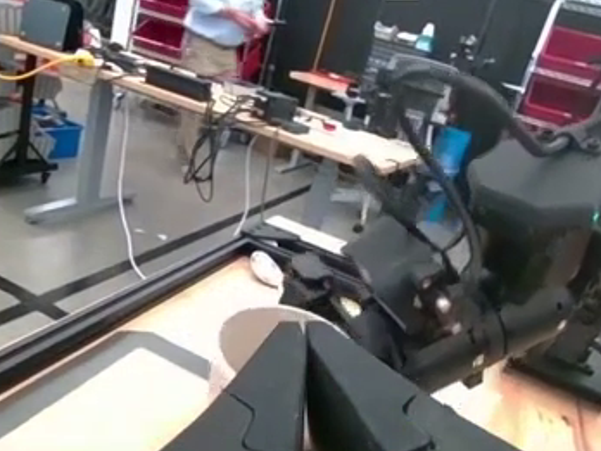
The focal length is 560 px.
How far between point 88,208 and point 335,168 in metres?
1.396

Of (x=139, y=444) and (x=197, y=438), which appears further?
(x=139, y=444)

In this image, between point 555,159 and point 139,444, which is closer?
point 555,159

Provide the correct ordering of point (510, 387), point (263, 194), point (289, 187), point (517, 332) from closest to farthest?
point (517, 332) → point (510, 387) → point (263, 194) → point (289, 187)

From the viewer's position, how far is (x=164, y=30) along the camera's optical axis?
464.2cm

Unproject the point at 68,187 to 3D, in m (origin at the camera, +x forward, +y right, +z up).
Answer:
(3.072, -1.314, 0.214)

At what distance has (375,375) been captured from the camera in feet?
0.262

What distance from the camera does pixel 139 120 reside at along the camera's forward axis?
15.045 ft

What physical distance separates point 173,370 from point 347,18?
4332 millimetres

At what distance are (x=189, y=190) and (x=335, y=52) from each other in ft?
5.806

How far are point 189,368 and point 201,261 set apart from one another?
0.581 ft

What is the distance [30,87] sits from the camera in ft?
8.883

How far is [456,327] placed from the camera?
1.005 feet

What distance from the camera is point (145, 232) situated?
2765 millimetres

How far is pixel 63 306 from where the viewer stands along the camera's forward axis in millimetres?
1973

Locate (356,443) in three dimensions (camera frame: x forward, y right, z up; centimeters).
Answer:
(7.1, 0.7, -2.8)

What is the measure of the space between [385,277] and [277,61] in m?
4.552

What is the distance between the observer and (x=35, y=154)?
2.979 meters

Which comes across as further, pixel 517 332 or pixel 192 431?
pixel 517 332

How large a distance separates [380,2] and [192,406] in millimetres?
4318

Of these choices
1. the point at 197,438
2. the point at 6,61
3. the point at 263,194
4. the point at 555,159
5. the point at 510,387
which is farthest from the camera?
the point at 263,194

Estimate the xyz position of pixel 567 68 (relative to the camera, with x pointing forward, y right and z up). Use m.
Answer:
(3.858, 1.740, 1.025)

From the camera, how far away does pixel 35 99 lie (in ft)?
9.239
